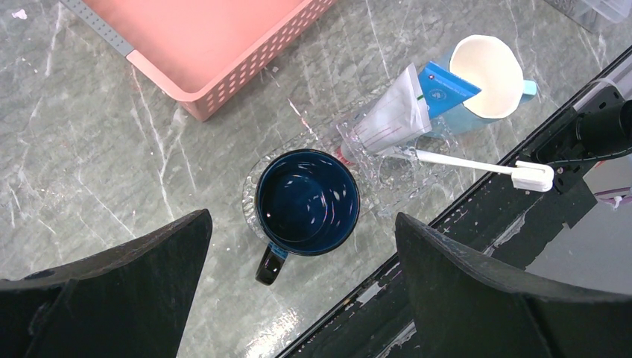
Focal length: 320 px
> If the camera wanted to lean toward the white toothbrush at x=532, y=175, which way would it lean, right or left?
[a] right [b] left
[a] right
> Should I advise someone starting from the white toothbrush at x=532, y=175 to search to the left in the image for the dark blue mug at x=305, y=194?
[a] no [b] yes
[b] yes
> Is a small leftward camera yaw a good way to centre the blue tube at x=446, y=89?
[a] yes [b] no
[b] no
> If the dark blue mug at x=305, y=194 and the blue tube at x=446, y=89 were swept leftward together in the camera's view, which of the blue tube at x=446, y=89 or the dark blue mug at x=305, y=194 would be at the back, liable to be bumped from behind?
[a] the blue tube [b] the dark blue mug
[a] the blue tube
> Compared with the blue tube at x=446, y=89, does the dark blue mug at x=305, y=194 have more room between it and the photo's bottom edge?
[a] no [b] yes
[a] no
